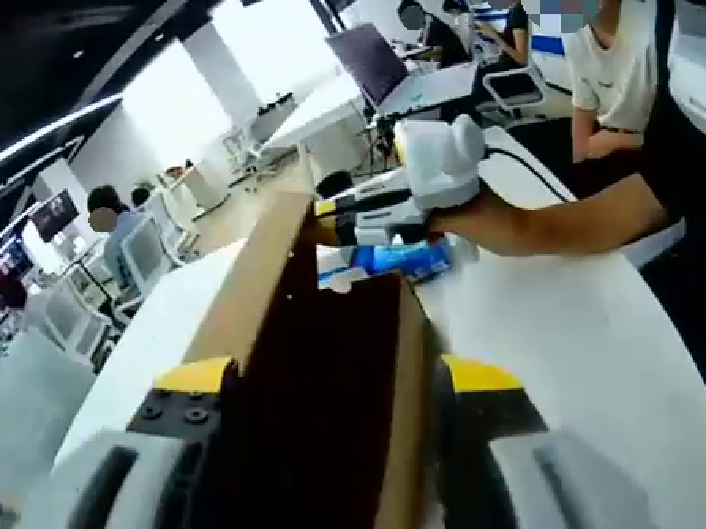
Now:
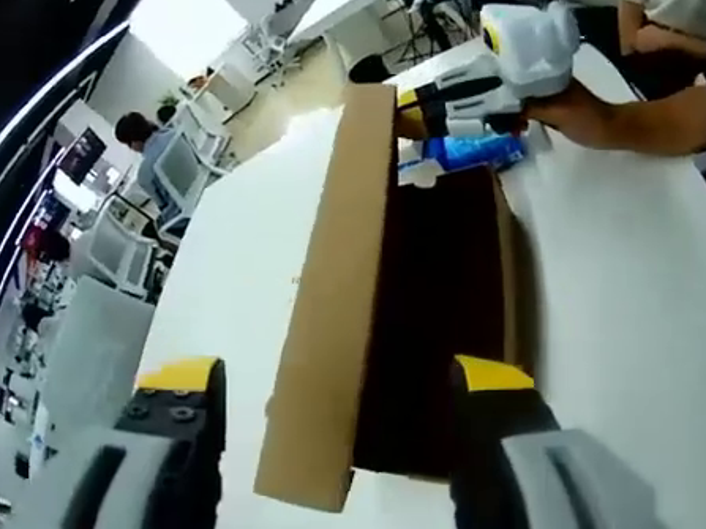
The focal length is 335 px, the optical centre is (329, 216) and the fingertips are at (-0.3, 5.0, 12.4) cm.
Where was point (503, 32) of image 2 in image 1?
[407, 146]
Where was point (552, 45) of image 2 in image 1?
[451, 157]
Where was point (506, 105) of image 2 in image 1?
[409, 216]
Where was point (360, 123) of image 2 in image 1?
[271, 227]
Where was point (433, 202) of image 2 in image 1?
[346, 305]
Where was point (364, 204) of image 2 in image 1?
[251, 301]
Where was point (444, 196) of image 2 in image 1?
[357, 300]
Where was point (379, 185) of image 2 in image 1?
[268, 284]
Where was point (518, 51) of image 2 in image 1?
[420, 164]
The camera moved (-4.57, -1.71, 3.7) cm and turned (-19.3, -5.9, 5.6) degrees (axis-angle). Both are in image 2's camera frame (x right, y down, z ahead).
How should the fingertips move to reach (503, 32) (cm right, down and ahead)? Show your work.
Match in image 1: (407, 146)
Lens distortion: too large to triangulate
Depth ≈ 19.4 cm
Right of the camera ≈ 12.7 cm
Down from the camera ≈ -13.5 cm
From the fingertips = (right, down, depth) − fingertips = (12.7, -13.5, 19.4) − (-0.3, 5.0, 12.4) = (13.0, -18.5, 7.0) cm
Between the fingers? no
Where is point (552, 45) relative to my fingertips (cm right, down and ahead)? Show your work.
Match in image 1: (451, 157)
Lens distortion: too large to triangulate
Depth ≈ 17.9 cm
Right of the camera ≈ 16.2 cm
Down from the camera ≈ -12.5 cm
From the fingertips = (right, down, depth) − fingertips = (16.2, -12.5, 17.9) − (-0.3, 5.0, 12.4) = (16.5, -17.5, 5.5) cm
Between the fingers? no
